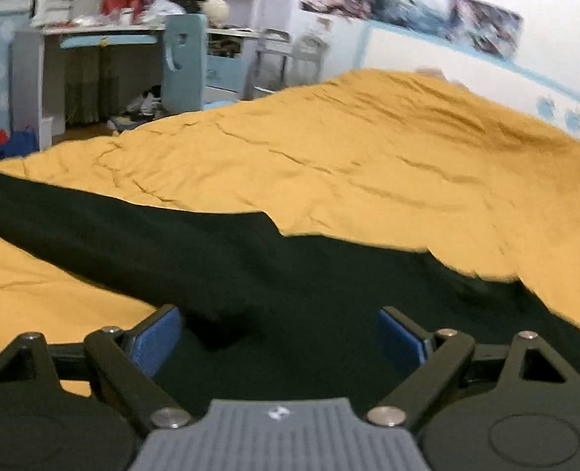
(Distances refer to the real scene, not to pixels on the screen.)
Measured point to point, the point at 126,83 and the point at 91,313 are 8.9 ft apart.
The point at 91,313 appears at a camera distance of 1.0 ft.
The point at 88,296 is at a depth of 1.0 ft.
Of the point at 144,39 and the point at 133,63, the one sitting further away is the point at 133,63.
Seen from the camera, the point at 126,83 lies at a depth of 8.1 ft.
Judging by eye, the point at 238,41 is 6.1 ft from the camera.
